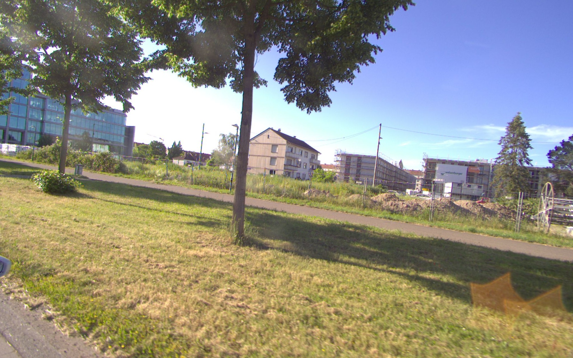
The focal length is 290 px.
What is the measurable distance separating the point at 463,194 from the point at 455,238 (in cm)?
7626

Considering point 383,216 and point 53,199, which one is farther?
point 383,216

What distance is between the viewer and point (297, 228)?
928 centimetres

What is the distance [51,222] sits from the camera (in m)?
6.70

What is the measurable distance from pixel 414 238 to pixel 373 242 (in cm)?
184

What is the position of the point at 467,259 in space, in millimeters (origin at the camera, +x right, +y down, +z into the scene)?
(4446, 1731, 7282)

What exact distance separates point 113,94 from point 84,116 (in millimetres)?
1697

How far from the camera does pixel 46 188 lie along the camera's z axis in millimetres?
11469

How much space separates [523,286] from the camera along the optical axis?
18.5 feet

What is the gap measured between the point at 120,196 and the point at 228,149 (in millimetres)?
63198

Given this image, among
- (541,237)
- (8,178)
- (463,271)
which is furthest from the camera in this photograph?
(8,178)

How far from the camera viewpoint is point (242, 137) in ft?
22.3

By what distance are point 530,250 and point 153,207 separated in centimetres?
1346

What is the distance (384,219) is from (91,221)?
1187cm

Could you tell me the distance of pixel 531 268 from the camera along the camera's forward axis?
6938 mm

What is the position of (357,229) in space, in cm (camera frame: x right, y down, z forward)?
(234, 138, 986)

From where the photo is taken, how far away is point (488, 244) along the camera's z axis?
10.1 metres

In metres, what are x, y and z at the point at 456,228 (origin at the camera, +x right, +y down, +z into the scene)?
(7.39, 1.77, 12.90)

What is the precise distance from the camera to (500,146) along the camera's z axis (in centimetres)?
6027

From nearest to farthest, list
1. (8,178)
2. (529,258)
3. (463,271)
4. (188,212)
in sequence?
1. (463,271)
2. (529,258)
3. (188,212)
4. (8,178)

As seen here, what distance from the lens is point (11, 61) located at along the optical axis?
12012mm

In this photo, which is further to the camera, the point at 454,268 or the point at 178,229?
the point at 178,229

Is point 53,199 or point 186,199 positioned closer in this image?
point 53,199
